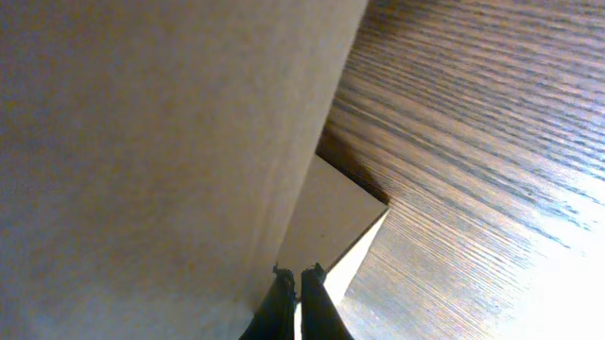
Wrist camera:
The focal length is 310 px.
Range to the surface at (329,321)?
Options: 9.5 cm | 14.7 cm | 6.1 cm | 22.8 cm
6.1 cm
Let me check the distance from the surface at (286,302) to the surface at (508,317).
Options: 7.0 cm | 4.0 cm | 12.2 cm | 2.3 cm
12.2 cm
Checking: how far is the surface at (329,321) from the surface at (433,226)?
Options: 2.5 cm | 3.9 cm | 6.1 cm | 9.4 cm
9.4 cm
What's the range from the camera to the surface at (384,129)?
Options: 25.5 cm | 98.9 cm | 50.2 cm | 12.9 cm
12.9 cm
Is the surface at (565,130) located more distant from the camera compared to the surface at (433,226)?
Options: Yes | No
No
